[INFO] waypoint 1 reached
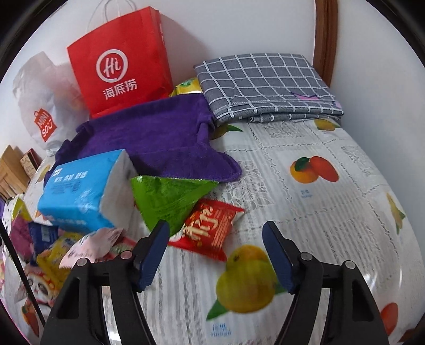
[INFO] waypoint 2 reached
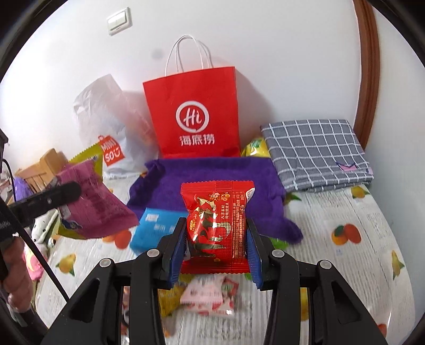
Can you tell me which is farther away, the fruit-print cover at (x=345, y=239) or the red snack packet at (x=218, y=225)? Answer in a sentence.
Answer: Depth comparison of the fruit-print cover at (x=345, y=239) and the red snack packet at (x=218, y=225): the farther is the fruit-print cover.
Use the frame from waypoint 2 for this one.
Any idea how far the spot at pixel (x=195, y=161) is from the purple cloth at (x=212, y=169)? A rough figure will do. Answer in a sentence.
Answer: Going straight from the spot at pixel (x=195, y=161) to the purple cloth at (x=212, y=169) covers 0.05 m.
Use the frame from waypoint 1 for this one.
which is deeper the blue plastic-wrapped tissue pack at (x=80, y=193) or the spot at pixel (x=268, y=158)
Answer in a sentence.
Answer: Between the blue plastic-wrapped tissue pack at (x=80, y=193) and the spot at pixel (x=268, y=158), the one lying at greater depth is the spot at pixel (x=268, y=158).
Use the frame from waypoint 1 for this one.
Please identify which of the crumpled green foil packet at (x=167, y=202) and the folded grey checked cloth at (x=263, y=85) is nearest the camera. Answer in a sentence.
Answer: Measured from the camera, the closer of the crumpled green foil packet at (x=167, y=202) and the folded grey checked cloth at (x=263, y=85) is the crumpled green foil packet.
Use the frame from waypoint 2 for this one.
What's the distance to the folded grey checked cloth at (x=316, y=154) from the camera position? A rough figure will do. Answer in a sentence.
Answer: Seen from the camera, the folded grey checked cloth at (x=316, y=154) lies at a depth of 0.39 m.
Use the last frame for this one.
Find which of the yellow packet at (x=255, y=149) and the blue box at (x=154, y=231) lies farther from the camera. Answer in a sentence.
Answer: Checking the yellow packet at (x=255, y=149) against the blue box at (x=154, y=231), the farther from the camera turns out to be the yellow packet.
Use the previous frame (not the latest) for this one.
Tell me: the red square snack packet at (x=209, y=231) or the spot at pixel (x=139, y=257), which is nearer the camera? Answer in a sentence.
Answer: Between the red square snack packet at (x=209, y=231) and the spot at pixel (x=139, y=257), the one more in the foreground is the spot at pixel (x=139, y=257).
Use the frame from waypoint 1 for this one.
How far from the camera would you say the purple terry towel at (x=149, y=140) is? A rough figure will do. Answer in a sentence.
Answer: The z-distance from the camera to the purple terry towel at (x=149, y=140) is 0.27 m.
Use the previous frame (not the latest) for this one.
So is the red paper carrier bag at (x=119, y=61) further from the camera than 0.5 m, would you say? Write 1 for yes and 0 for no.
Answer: 0
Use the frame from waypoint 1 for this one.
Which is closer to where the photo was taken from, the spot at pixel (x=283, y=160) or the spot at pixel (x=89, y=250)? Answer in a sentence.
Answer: Of the spot at pixel (x=283, y=160) and the spot at pixel (x=89, y=250), the lower depth value goes to the spot at pixel (x=89, y=250).
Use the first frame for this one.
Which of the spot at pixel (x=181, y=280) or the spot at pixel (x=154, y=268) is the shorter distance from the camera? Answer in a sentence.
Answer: Of the spot at pixel (x=181, y=280) and the spot at pixel (x=154, y=268), the one in front from the camera's view is the spot at pixel (x=154, y=268).
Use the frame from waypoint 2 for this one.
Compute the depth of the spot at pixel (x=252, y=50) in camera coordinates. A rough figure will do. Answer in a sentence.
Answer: From the lens, the spot at pixel (x=252, y=50) is about 0.34 m away.
